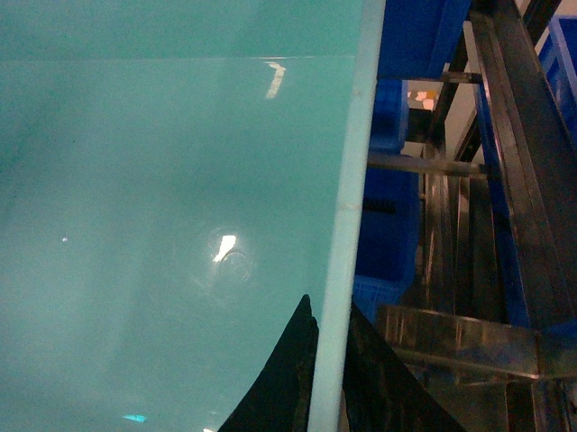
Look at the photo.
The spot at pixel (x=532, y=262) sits 0.332 metres from the camera.
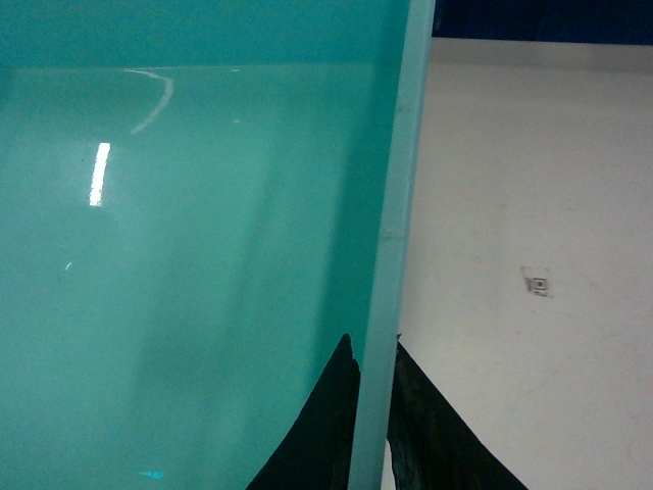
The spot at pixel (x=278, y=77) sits 0.184 metres from the camera.
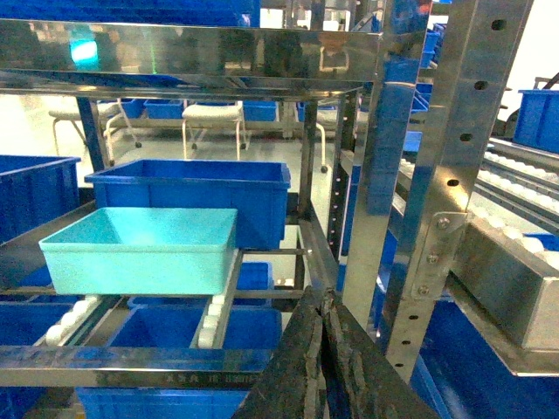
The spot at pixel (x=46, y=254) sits 0.596 metres from the camera.
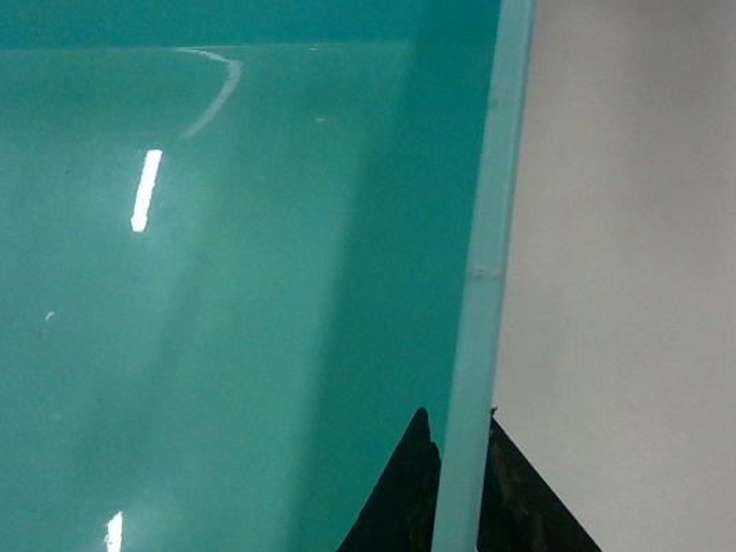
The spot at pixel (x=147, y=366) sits 0.167 metres from the camera.
